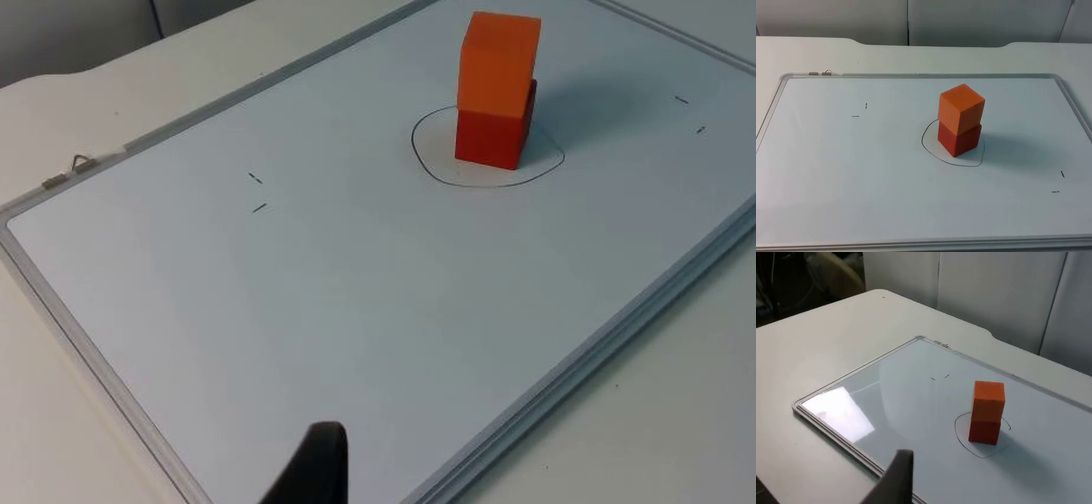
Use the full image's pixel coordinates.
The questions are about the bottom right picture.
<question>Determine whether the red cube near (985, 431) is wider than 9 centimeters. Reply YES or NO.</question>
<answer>NO</answer>
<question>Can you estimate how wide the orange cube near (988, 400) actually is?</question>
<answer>Around 4.8 centimeters</answer>
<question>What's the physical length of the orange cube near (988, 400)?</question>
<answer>Around 10.9 centimeters</answer>
